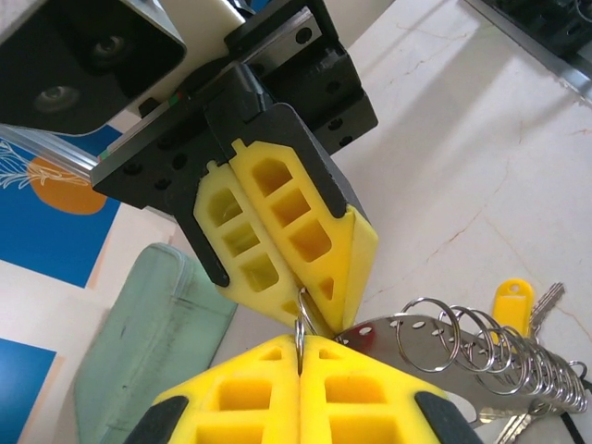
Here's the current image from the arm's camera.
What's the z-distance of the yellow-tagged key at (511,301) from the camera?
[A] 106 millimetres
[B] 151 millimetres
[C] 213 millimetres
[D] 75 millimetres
C
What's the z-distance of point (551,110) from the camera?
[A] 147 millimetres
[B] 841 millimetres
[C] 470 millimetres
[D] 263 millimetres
D
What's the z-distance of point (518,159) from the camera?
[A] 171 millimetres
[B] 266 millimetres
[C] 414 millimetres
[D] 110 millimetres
B
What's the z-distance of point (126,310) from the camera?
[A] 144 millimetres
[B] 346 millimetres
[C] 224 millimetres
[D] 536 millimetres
D
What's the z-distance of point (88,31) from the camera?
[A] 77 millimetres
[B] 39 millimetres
A
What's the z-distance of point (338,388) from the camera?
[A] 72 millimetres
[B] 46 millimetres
A
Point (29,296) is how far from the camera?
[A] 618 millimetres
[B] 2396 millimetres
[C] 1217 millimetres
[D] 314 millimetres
A
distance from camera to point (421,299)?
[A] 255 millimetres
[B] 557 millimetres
A
